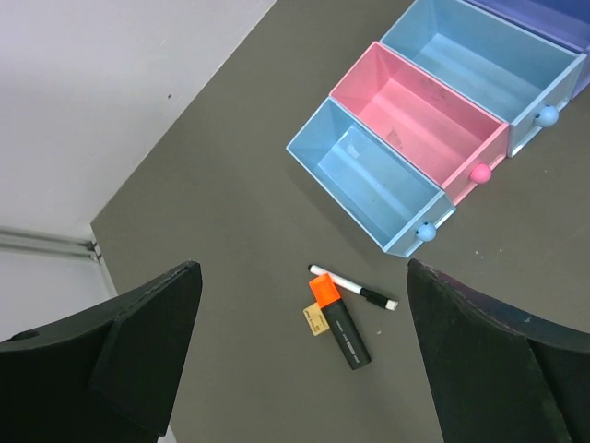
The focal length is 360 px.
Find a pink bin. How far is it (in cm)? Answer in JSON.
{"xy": [454, 140], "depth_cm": 38.6}
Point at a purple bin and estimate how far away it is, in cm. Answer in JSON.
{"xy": [560, 20], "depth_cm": 36.3}
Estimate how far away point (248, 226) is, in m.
0.50
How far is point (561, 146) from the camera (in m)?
0.34
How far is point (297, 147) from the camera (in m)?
0.41
